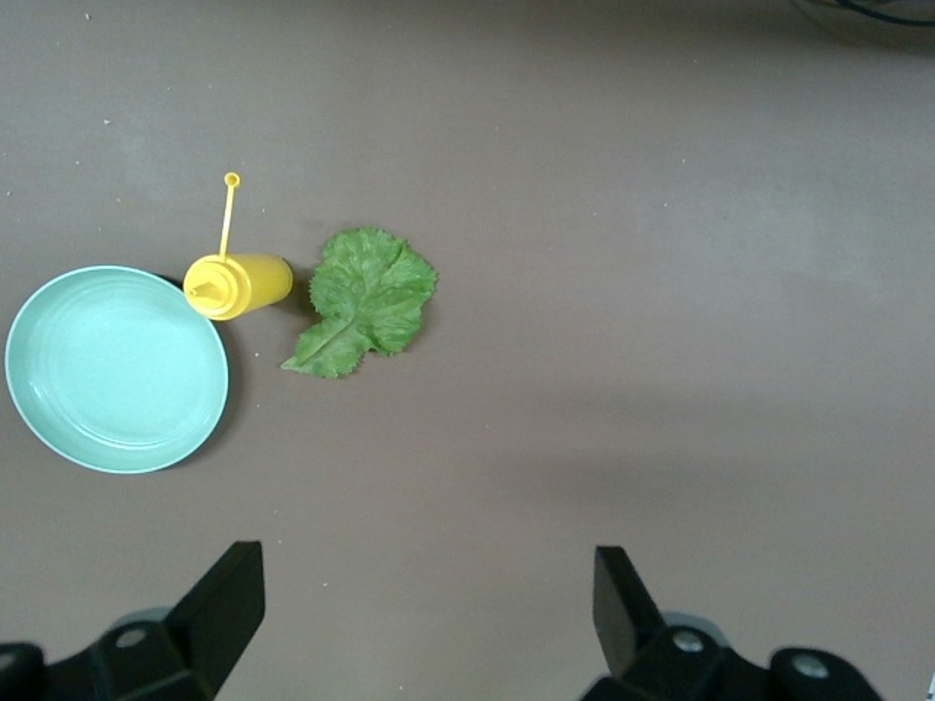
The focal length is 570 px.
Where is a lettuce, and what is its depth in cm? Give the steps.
Pixel: (367, 300)
Edge pixels: (335, 377), (392, 236)
Size in pixels = sqrt((392 - 335)**2 + (377 - 236)**2) = 152 px
True size ~ 14.7 cm
Distance from the camera = focal length * true size / size in pixels = 570 * 14.7 / 152 = 55.1 cm
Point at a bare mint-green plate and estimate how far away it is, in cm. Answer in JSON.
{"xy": [117, 367], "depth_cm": 53.8}
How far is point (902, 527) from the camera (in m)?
0.62
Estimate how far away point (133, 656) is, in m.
0.10
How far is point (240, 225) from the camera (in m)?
0.54
